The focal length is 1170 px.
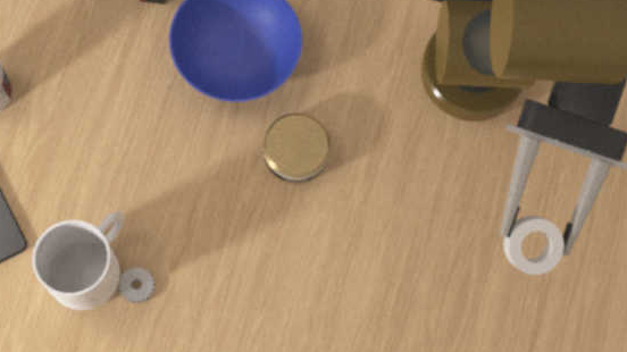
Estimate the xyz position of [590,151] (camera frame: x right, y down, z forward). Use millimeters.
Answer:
(270, -24, 1139)

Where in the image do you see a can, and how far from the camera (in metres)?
(297, 148), 1.464 metres

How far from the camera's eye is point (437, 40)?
147.1cm

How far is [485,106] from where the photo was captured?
4.897ft

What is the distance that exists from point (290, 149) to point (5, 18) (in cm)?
41.2

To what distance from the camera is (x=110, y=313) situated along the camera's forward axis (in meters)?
1.434

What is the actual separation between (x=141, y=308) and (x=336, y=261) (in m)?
0.246

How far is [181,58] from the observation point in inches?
58.60

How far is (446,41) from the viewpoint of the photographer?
139.8 cm

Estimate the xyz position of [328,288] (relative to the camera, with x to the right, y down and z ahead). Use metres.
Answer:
(0.019, 0.140, 1.457)

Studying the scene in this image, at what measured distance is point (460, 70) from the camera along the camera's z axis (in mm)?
1402

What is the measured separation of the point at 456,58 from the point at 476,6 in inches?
2.84

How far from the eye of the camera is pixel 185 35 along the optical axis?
1.505 meters

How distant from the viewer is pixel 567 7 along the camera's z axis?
3.390 feet
